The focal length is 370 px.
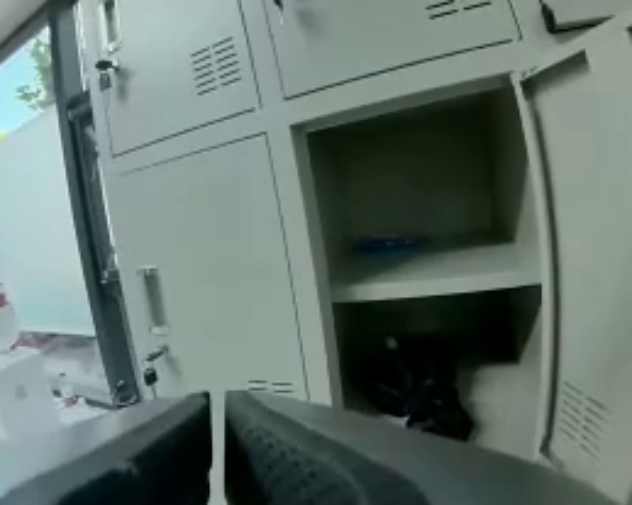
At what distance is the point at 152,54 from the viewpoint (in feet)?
1.481

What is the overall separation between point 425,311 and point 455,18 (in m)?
0.639

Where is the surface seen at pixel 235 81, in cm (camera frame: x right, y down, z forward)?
(-9.5, -21.8, 42.9)

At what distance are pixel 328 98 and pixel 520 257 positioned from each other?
0.328 meters

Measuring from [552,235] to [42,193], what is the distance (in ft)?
6.974

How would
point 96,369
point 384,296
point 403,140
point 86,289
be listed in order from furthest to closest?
1. point 96,369
2. point 86,289
3. point 403,140
4. point 384,296

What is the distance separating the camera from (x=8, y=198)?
67.60 inches

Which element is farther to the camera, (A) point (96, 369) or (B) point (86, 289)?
(A) point (96, 369)

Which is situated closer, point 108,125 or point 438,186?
point 108,125

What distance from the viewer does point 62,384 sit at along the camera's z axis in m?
1.669

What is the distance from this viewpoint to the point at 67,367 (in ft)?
5.965

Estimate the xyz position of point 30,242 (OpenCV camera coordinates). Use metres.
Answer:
(-1.635, -0.019, 1.718)

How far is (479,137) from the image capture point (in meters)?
0.729

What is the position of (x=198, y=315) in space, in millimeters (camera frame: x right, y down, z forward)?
(-165, 95, 512)

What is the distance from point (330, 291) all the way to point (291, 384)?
5.26 inches

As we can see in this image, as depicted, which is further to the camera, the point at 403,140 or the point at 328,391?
the point at 403,140

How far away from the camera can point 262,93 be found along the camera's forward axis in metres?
0.424

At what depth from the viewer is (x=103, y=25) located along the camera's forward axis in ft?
1.522

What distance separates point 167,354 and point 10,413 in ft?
4.028

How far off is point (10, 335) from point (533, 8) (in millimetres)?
1856

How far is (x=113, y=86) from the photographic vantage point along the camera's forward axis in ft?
1.576

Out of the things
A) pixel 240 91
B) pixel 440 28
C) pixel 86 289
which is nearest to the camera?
pixel 440 28

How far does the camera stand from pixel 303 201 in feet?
1.442
